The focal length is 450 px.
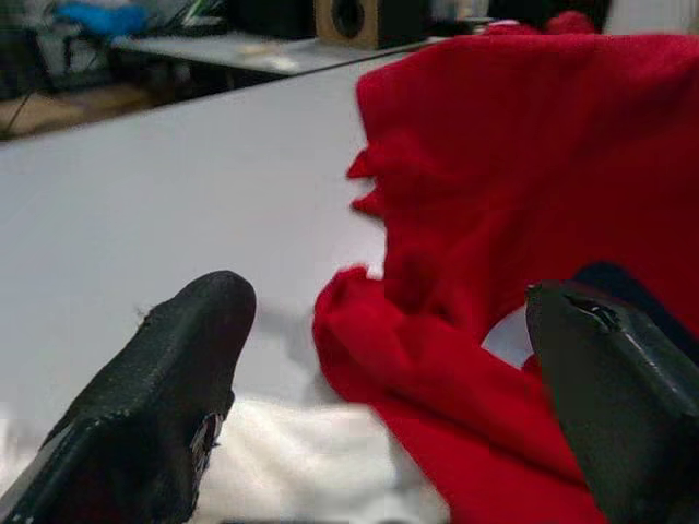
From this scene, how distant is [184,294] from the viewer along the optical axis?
86mm

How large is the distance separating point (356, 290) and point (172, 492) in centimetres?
22.3

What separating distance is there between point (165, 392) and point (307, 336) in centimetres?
21.8

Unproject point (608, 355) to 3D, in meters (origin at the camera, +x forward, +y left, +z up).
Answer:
(0.070, -0.040, -0.015)

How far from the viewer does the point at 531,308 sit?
0.327 feet

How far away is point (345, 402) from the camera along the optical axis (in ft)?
0.763

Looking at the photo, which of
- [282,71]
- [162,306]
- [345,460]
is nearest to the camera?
[162,306]

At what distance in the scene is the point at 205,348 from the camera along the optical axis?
0.074 m

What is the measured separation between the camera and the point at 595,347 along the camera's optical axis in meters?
0.073

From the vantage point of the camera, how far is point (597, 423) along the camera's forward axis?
0.235 ft

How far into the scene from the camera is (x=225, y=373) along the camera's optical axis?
0.085 metres

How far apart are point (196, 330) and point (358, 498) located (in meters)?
0.155

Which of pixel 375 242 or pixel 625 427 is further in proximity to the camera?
pixel 375 242

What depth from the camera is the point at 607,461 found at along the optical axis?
0.070 metres

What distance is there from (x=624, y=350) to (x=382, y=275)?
0.798 ft

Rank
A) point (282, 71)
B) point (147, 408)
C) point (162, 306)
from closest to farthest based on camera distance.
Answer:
point (147, 408) → point (162, 306) → point (282, 71)

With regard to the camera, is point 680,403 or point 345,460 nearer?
point 680,403

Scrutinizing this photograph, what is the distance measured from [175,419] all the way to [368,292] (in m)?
0.226

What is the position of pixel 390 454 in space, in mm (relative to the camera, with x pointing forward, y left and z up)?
(207, -16, -90)

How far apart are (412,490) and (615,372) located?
151mm

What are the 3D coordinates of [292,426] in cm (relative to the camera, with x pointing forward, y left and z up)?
(21.6, 3.1, -8.0)

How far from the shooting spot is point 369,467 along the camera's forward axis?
0.203 meters
